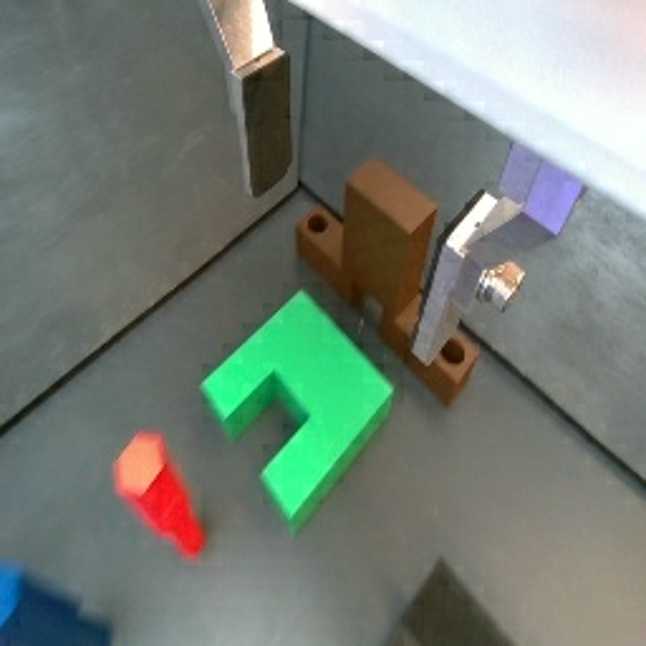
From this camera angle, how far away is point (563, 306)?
306 mm

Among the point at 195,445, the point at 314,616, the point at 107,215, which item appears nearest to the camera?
the point at 314,616

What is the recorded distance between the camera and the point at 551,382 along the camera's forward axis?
0.31 m

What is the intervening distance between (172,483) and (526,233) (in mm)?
181

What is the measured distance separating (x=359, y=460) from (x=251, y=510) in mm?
82

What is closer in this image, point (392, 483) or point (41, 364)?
point (392, 483)

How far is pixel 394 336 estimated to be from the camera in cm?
32.5

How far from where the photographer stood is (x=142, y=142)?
34.0cm

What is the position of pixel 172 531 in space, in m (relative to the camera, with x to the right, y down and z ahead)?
(-0.078, 0.085, 0.216)

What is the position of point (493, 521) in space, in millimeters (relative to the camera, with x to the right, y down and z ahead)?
(123, 102, 272)

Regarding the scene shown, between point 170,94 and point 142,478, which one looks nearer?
point 142,478

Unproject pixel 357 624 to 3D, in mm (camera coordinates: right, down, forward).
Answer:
(26, 139, 243)

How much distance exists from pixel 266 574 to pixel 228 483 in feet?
0.18

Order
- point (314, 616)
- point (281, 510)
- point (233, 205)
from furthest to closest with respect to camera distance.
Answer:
point (233, 205), point (281, 510), point (314, 616)

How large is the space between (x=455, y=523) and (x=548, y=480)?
7.7cm

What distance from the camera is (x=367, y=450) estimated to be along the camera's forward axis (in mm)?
296

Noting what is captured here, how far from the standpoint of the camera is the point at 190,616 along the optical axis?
245 millimetres

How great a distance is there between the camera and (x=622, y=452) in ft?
0.94

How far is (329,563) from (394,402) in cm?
10.6

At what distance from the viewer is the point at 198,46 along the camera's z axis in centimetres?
36.0

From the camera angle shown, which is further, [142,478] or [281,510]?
[281,510]

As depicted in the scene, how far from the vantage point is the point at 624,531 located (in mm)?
269

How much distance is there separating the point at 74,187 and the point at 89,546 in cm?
20.5
